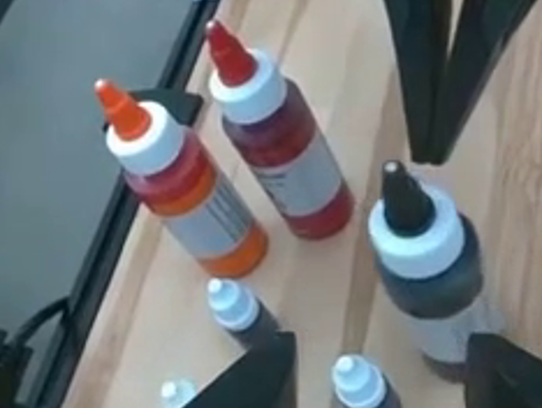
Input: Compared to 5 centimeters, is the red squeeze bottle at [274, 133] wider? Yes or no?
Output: no
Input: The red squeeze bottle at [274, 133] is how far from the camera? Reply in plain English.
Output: Looking through the camera, the red squeeze bottle at [274, 133] is about 296 millimeters away.
